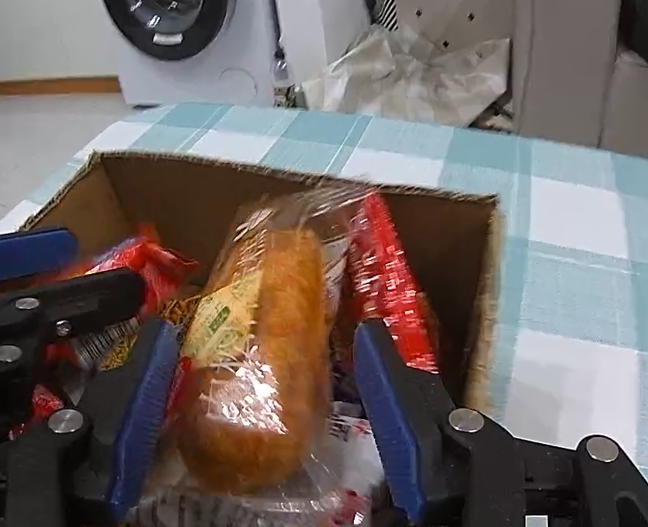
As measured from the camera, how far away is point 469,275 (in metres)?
0.227

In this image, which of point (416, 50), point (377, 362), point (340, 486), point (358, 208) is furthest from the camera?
point (416, 50)

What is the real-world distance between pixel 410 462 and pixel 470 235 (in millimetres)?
153

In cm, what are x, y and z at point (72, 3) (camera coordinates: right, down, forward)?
(-107.4, -111.9, 162.9)

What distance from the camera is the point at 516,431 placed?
0.251 metres

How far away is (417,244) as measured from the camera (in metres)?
0.227

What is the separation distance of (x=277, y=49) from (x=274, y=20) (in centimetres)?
10.8

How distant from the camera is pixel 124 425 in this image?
7.7 cm

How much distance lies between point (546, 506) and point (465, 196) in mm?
152

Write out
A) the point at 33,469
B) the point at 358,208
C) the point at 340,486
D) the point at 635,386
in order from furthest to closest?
the point at 635,386 > the point at 358,208 > the point at 340,486 > the point at 33,469

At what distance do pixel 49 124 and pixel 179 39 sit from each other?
33.70 inches

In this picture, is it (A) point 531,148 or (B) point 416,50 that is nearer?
(A) point 531,148

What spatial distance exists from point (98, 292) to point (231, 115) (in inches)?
15.76

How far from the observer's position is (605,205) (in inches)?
14.89

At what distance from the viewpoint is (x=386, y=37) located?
1.639 meters

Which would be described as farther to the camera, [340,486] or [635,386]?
[635,386]

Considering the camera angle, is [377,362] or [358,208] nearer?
[377,362]

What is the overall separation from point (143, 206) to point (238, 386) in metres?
0.189

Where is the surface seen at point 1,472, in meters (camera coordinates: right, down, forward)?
(-0.054, 0.039, 0.063)

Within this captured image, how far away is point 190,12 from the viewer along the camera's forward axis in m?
1.455

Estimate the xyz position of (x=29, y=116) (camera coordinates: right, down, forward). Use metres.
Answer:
(-1.463, -0.715, 1.963)

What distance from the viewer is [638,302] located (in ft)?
0.987

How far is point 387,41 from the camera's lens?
5.379ft
